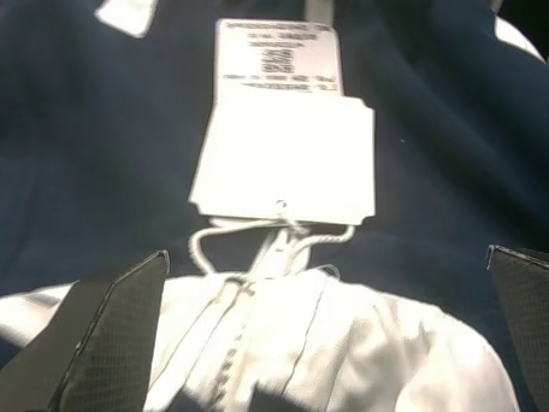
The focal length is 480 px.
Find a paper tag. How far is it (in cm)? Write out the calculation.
Pixel: (269, 54)
Endpoints: (216, 58), (338, 54)
Span in pixels = √((338 - 216)² + (58 - 54)²) = 122 px
Physical span ≈ 5.2 cm
Depth = focal length · physical span / span in pixels = 480 · 5.2 / 122 = 20.5 cm
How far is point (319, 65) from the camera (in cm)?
20.0
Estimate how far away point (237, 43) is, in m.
0.202
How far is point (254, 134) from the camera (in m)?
0.178
